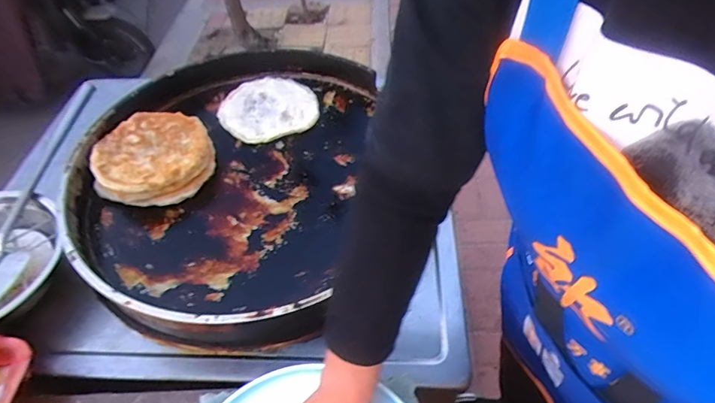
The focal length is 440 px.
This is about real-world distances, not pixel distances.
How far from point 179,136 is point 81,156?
148mm

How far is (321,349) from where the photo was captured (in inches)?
21.79

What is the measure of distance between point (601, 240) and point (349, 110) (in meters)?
0.62

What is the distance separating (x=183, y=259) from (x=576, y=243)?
0.51 meters

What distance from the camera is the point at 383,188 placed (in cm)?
33.5

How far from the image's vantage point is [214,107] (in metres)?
0.81

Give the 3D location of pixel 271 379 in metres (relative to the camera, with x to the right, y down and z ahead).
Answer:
(-0.093, 0.191, 0.469)

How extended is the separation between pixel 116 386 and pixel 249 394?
191 millimetres

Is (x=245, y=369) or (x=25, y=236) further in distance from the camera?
(x=25, y=236)

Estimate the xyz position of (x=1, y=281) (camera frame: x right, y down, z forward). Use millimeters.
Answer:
(-453, 102, 555)

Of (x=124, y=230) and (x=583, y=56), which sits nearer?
(x=583, y=56)

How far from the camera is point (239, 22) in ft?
7.96

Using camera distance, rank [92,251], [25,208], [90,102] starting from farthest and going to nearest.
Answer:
[90,102], [25,208], [92,251]

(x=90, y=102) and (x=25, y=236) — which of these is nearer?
(x=25, y=236)

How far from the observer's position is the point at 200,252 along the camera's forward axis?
0.61 m

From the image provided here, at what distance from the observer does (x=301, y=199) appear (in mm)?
668

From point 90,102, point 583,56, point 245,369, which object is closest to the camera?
point 583,56

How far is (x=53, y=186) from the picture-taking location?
68.3 centimetres

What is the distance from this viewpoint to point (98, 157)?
652 millimetres

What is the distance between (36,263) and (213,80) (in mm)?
431

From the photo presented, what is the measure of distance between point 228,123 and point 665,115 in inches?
27.43

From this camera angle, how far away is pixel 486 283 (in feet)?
4.45

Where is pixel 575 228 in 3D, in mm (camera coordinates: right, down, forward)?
(116, 14, 231)
